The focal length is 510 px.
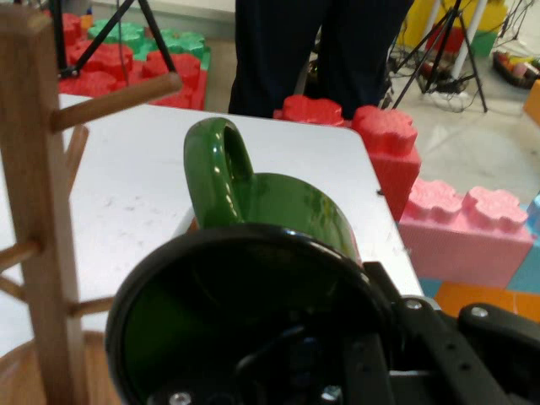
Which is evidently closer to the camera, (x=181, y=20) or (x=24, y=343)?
(x=24, y=343)

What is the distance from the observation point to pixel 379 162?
101.8cm

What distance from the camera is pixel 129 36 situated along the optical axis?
1228 millimetres

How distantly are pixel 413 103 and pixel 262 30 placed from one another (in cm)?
174.0

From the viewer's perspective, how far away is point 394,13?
992mm

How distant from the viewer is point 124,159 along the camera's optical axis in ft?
2.336

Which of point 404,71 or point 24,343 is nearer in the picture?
point 24,343

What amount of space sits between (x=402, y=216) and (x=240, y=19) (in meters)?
0.535

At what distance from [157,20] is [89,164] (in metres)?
0.759

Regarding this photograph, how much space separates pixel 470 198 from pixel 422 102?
153.1 centimetres

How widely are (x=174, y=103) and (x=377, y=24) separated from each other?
1.401 feet

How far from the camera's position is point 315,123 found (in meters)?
1.000

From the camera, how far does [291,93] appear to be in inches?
43.27

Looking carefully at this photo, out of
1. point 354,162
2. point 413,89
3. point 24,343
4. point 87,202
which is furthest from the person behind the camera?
point 413,89

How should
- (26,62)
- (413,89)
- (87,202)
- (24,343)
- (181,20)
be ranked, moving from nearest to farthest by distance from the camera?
1. (26,62)
2. (24,343)
3. (87,202)
4. (181,20)
5. (413,89)

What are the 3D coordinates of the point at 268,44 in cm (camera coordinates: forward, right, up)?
(101.6, -0.3, 31.4)

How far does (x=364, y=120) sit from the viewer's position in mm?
1036

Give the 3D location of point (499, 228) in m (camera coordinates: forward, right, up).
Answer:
(1.144, 0.511, -0.058)

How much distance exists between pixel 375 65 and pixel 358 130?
148 mm

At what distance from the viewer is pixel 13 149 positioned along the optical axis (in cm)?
23.0

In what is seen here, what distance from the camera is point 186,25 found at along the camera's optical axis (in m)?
1.327

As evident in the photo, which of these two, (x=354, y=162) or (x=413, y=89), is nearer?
(x=354, y=162)

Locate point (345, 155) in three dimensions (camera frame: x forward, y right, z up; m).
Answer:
(0.815, 0.121, 0.075)
